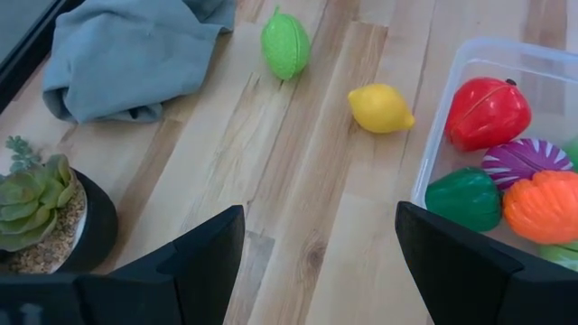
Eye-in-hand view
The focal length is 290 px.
Operator: If detections are sorted by top-left-origin y in descending order, which comes first, the green fruit near (285, 45) or the orange pumpkin toy?
Robot: The orange pumpkin toy
Operator: Which way, left or right in the camera's view, would the yellow lemon move if kicked on the side turned away from the green fruit near (285, 45)?
Robot: Left
Operator: If the picture were rotated 90 degrees to the left, would the green fruit near (285, 45) sit above or below the orange pumpkin toy?
Robot: Below
Operator: When a scanner sweeps this picture from top to bottom, does it reach the orange pumpkin toy later than the yellow lemon?
Robot: Yes
Operator: If the orange pumpkin toy slid into the yellow lemon, which way would the yellow lemon get knocked from the camera's view, left or right?
Robot: Left
